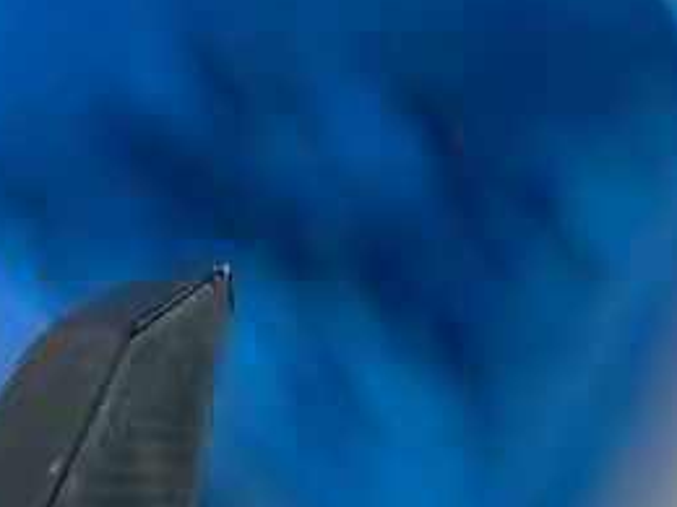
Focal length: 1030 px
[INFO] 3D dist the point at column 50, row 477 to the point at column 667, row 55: 15 centimeters.
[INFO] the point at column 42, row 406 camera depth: 7 centimeters.
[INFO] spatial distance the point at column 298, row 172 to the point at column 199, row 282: 15 centimeters.
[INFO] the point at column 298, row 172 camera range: 24 centimeters.
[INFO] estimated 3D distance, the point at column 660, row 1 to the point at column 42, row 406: 14 centimeters.
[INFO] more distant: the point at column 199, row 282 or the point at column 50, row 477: The point at column 199, row 282.
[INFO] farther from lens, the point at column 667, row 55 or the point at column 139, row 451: The point at column 667, row 55.
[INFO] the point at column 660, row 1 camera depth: 18 centimeters.
